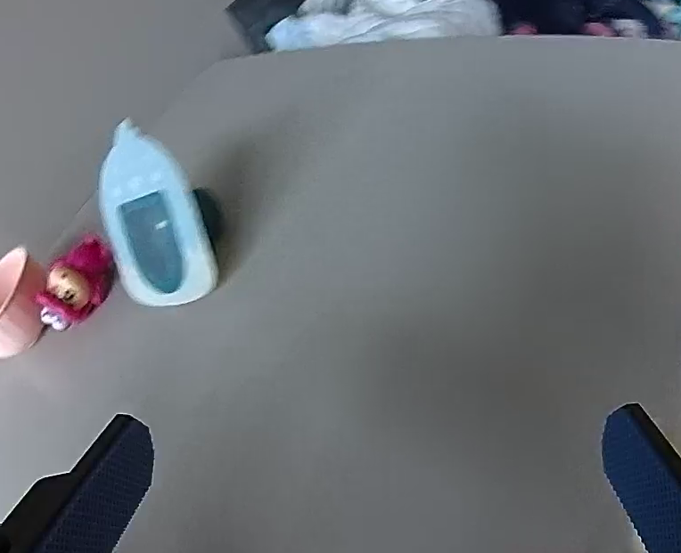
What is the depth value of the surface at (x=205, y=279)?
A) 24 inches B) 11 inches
B
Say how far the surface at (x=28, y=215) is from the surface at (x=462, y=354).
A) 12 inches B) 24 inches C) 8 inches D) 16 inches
D
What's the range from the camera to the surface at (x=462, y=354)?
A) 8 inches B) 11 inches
A
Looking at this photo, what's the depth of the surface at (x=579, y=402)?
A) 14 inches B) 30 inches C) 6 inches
C
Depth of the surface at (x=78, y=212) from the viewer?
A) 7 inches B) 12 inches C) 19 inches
C
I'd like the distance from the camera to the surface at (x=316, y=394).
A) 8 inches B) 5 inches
A
